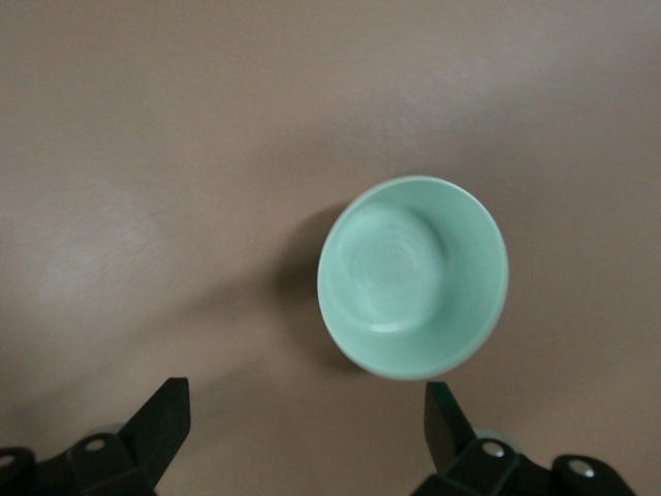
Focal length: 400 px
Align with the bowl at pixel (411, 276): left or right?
right
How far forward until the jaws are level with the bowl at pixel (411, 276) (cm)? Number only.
12.2
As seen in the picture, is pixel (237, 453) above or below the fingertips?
below
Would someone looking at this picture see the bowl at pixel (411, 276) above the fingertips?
yes
